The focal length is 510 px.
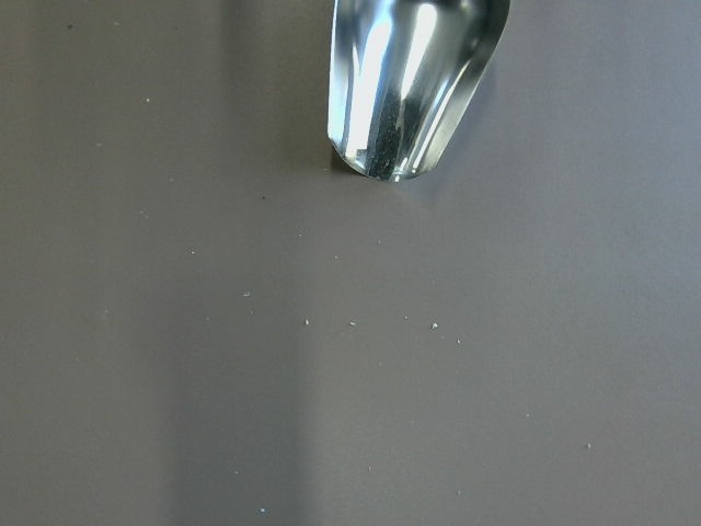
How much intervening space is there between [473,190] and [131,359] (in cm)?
24.2

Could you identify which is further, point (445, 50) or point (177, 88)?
point (177, 88)

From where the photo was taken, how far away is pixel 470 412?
31.8 centimetres

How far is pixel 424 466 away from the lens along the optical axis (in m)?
0.318

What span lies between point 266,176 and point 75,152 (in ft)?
0.410

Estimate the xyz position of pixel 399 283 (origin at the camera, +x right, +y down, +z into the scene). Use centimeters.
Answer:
(3.0, 1.4, 32.0)

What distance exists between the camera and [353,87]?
0.959 feet

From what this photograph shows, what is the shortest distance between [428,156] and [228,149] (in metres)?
0.126

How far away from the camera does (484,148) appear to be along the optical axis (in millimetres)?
319

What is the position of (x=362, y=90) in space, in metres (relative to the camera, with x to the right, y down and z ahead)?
(0.006, -0.099, 0.292)

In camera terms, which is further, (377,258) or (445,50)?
(377,258)

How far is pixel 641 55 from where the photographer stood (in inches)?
12.48

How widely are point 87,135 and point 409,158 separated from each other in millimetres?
206

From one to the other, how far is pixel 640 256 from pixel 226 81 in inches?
11.15

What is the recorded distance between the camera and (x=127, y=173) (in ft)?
1.064

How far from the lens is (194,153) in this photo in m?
0.323

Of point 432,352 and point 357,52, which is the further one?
point 432,352

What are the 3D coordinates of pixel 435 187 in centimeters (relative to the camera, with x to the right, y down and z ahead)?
(5.3, -4.6, 31.9)

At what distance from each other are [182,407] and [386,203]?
18.3cm

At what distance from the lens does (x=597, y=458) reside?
316 mm

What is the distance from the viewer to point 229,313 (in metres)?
0.322
